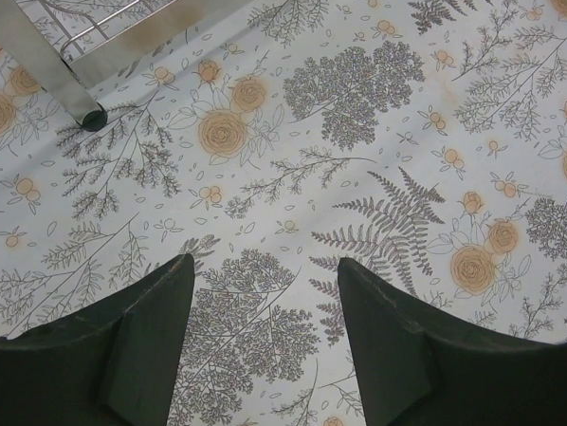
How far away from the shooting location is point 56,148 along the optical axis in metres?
0.282

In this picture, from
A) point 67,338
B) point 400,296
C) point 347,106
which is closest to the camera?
point 67,338

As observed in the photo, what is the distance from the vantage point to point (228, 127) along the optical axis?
0.305m

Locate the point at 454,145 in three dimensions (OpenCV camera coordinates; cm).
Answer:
(15.0, -5.9, 33.1)

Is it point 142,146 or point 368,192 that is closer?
point 142,146

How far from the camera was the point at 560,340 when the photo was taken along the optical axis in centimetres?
31.7

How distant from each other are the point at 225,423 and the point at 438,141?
0.288 meters

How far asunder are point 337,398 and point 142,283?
22.9 cm

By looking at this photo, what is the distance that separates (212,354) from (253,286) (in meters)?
0.059

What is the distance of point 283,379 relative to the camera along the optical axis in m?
0.280

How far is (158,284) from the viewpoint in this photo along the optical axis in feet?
0.350

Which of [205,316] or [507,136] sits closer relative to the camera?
[205,316]

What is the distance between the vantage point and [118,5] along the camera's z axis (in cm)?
30.8

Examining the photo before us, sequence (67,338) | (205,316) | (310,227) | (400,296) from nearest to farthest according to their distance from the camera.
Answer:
(67,338)
(400,296)
(205,316)
(310,227)

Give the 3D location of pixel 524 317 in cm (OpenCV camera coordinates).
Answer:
(20.3, 8.8, 31.6)

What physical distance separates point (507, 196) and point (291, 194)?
7.56 inches

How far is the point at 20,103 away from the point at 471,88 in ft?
1.257

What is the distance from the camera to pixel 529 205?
333 millimetres

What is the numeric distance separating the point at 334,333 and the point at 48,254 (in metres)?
0.226

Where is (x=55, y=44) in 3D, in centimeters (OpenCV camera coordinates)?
(-18.6, -13.7, 29.4)

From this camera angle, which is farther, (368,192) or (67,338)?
(368,192)

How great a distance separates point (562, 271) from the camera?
328mm

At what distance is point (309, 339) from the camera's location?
0.942 ft
